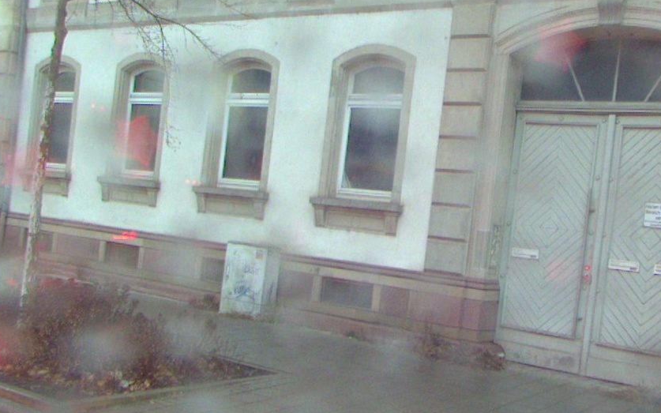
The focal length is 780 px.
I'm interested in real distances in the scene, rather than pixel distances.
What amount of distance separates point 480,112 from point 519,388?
3.52 meters

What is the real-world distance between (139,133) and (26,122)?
119 inches

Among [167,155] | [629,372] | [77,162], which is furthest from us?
[77,162]

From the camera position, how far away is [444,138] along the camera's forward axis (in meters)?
10.2

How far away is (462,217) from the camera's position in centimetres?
988

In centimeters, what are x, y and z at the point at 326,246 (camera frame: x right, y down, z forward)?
(-4, 56, 1125)

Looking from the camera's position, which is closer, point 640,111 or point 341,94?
point 640,111

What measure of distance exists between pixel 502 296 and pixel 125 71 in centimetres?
797

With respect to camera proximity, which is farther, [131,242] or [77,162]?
[77,162]

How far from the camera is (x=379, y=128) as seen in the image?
35.7 feet

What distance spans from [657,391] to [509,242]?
107 inches

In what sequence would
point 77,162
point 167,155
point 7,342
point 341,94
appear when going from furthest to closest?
point 77,162 → point 167,155 → point 341,94 → point 7,342

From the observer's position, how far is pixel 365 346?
10.0 m

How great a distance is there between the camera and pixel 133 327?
26.7ft

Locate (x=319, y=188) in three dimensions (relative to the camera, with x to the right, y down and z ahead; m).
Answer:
(-0.14, -0.25, 11.42)

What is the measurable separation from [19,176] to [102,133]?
8.29 feet

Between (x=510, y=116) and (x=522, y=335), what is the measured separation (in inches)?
107

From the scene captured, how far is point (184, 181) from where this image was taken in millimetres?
13079

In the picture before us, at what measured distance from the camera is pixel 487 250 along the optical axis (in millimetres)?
9741

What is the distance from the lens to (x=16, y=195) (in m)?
15.8

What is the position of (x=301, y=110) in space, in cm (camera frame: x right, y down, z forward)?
(-42, -135, 1174)

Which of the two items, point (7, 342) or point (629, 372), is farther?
point (629, 372)

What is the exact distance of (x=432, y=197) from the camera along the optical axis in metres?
10.3
